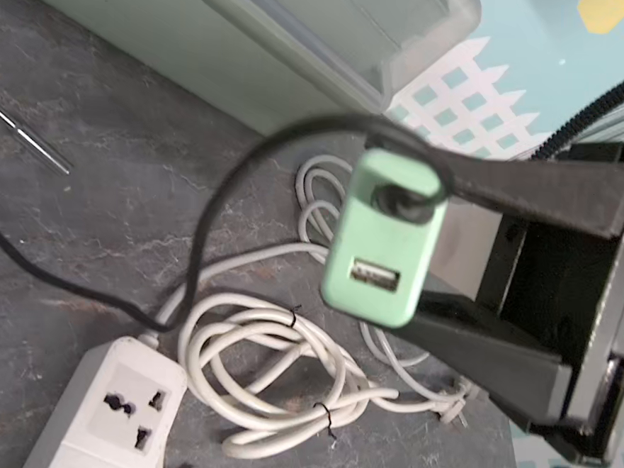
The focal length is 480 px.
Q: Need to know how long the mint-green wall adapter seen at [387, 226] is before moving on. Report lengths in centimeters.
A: 4.1 cm
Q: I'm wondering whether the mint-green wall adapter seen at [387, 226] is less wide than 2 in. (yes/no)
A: yes
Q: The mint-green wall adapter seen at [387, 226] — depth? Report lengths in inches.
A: 4.8 in
